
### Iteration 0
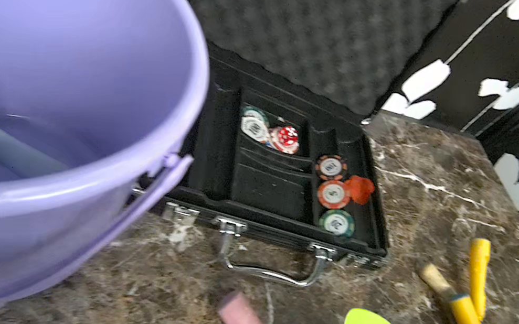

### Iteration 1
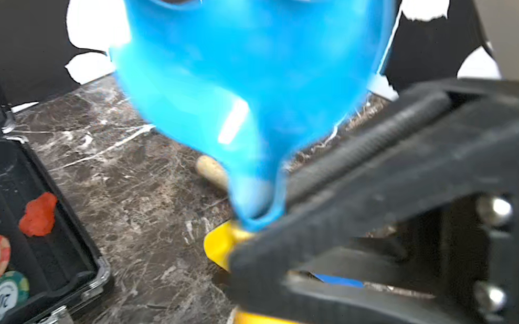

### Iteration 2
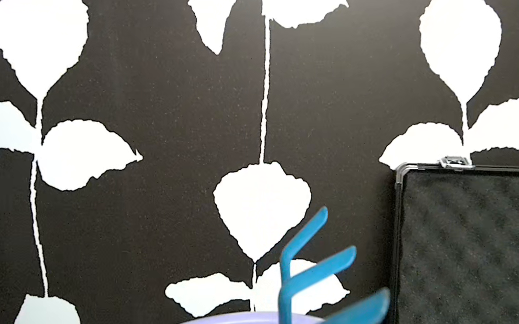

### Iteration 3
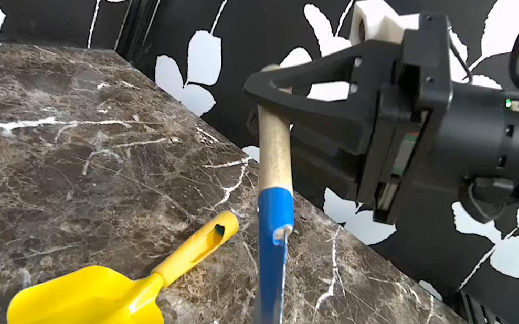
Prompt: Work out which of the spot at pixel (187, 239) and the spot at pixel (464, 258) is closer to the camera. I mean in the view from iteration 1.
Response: spot at pixel (464, 258)

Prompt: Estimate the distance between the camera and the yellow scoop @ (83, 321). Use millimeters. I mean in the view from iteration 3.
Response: 225

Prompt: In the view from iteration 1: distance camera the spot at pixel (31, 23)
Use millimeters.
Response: 485

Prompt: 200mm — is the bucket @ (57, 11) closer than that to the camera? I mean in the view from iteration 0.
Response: nope

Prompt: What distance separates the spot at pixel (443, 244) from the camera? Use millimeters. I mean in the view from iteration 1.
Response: 95

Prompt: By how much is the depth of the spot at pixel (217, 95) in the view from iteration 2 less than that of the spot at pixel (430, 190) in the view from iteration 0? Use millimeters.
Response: 230

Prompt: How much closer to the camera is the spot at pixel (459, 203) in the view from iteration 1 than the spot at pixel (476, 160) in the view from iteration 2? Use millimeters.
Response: 268

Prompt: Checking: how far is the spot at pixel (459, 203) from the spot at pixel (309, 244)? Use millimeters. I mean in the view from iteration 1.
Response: 41

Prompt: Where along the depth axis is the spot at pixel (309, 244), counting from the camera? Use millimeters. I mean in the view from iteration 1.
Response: 86

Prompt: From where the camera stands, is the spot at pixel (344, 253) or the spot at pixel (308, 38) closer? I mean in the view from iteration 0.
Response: spot at pixel (344, 253)

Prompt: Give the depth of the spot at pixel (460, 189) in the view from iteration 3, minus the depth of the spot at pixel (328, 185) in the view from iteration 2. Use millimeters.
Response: -185

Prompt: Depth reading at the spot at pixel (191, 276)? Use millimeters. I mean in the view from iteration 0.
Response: 323

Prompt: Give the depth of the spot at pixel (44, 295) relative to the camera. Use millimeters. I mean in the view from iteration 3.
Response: 218

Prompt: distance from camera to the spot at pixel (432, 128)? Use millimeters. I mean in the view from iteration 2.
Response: 351

